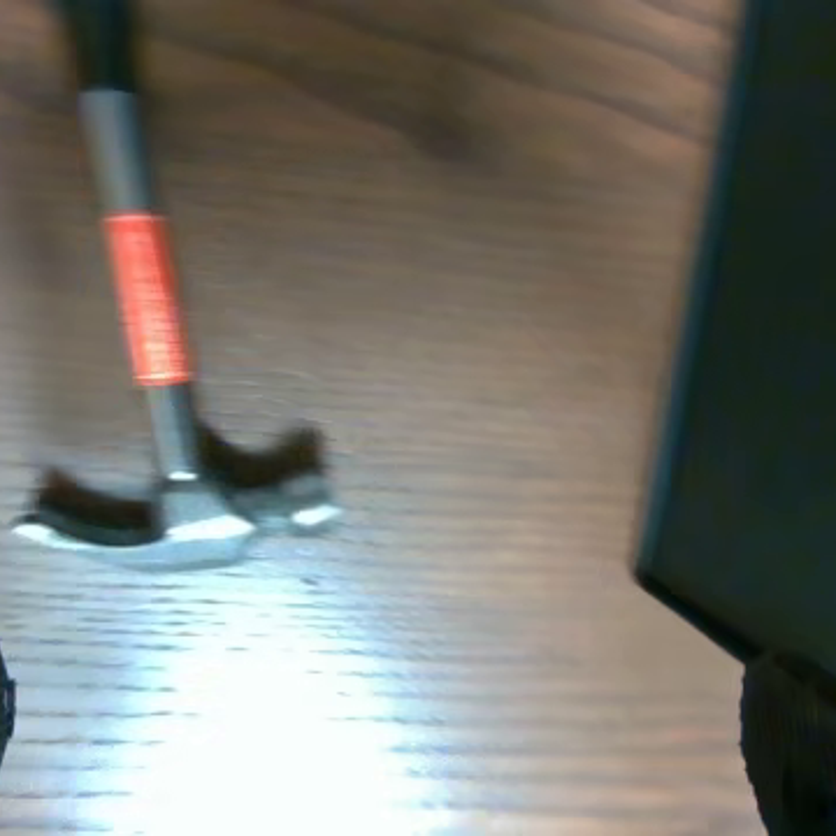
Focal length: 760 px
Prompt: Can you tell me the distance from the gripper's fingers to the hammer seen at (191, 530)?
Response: The hammer seen at (191, 530) lies roughly 0.078 m from the fingertips.

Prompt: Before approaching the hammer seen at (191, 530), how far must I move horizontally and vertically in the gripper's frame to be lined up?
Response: The alignment correction needed for the hammer seen at (191, 530) in the gripper's own frame is 0.040 m to the left and 0.021 m down.

